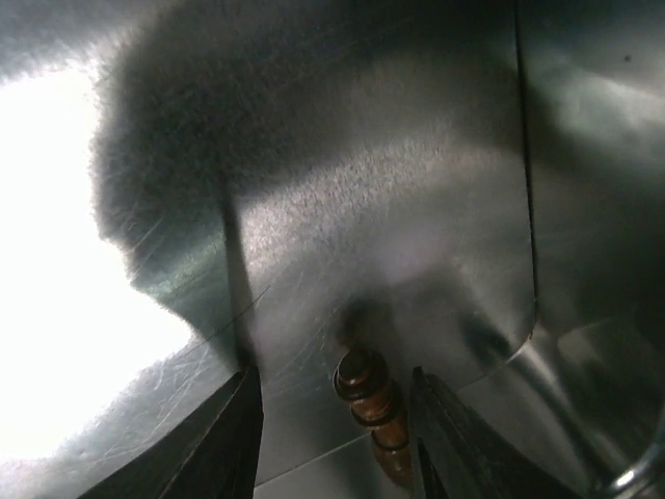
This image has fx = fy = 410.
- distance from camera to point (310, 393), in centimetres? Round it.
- 11 cm
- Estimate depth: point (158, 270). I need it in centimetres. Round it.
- 8 cm
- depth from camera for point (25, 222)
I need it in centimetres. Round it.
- 7 cm
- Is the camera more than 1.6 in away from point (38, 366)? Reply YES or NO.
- YES
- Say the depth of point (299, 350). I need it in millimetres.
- 103 mm
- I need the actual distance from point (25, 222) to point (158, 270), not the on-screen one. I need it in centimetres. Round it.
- 2 cm
